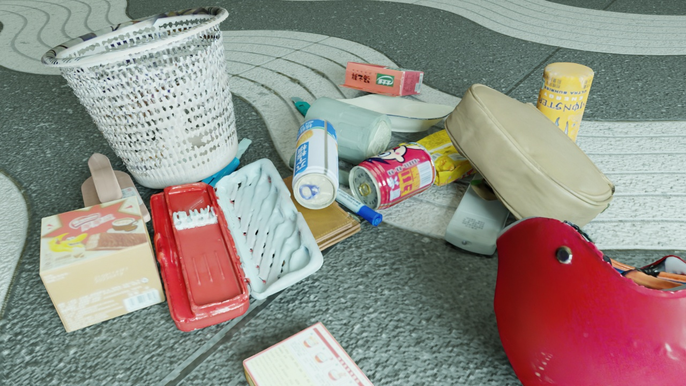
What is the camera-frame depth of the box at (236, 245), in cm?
53.4
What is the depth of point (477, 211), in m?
0.585
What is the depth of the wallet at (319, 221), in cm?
58.9
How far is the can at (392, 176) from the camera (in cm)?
61.9
